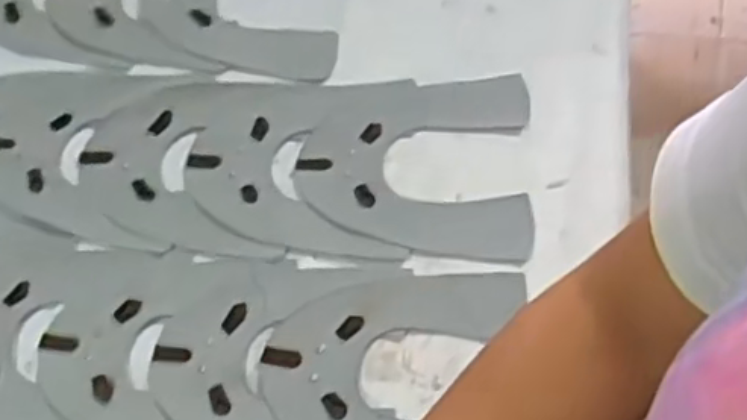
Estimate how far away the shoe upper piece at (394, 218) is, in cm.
62.8
